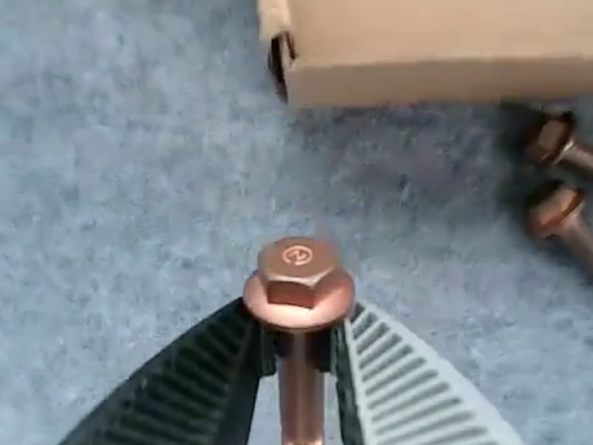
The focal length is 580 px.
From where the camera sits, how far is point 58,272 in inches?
7.53

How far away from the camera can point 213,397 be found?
0.095 m

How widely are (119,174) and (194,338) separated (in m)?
0.097

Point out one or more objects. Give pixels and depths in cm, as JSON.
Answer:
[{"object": "bolt", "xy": [299, 281], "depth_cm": 11.1}, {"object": "cardboard box", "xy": [482, 75], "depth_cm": 14.0}]

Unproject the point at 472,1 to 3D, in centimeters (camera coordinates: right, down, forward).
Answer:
(5.5, -6.9, 18.0)

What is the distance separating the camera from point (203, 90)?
0.616ft

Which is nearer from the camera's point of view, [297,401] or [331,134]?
[297,401]

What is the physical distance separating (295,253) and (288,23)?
0.048 meters

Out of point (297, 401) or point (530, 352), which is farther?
point (530, 352)

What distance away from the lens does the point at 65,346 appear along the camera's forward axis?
19.2 centimetres

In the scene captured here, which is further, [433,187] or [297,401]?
[433,187]

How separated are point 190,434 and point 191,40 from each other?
0.136 metres

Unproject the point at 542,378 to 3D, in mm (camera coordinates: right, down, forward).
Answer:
(79, 50, 187)

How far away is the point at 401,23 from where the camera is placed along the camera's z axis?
0.181 m

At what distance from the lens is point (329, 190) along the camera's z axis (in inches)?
7.39

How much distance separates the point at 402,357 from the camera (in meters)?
0.101

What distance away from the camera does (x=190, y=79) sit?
188 mm

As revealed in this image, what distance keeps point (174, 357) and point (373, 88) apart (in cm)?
8.6
